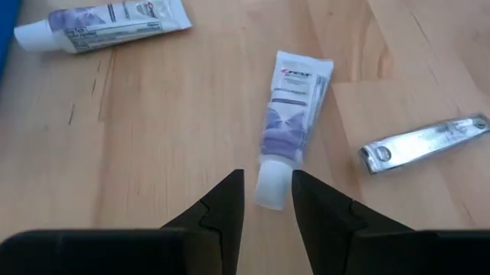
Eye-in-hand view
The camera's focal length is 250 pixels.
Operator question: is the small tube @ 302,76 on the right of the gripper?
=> Yes
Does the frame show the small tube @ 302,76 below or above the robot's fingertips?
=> Above
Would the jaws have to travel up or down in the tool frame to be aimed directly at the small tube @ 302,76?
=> up
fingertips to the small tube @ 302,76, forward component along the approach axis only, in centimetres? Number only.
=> 5.3
